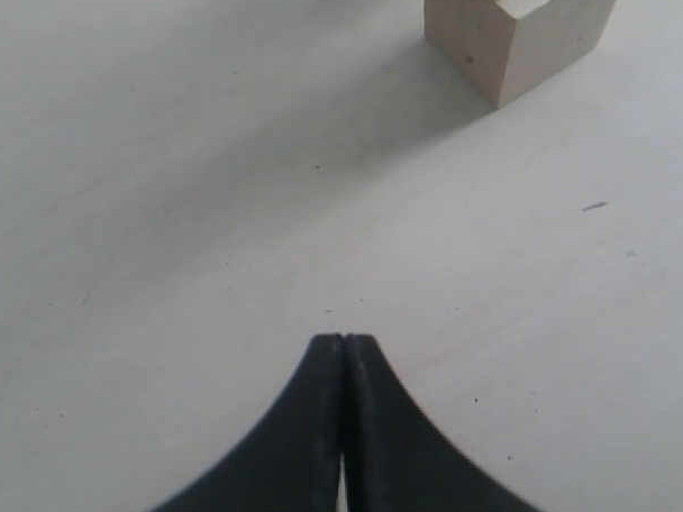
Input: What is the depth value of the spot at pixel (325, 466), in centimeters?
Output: Around 7.2 cm.
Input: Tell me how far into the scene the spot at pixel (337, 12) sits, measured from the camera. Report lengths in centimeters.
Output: Around 39.1 cm.
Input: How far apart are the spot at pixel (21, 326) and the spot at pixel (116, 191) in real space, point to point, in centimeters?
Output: Around 9.9 cm.
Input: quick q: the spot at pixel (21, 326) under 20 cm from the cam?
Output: No.
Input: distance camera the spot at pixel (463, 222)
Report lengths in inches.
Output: Around 12.7 in.
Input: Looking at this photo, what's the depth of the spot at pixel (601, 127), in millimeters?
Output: Around 332 mm.
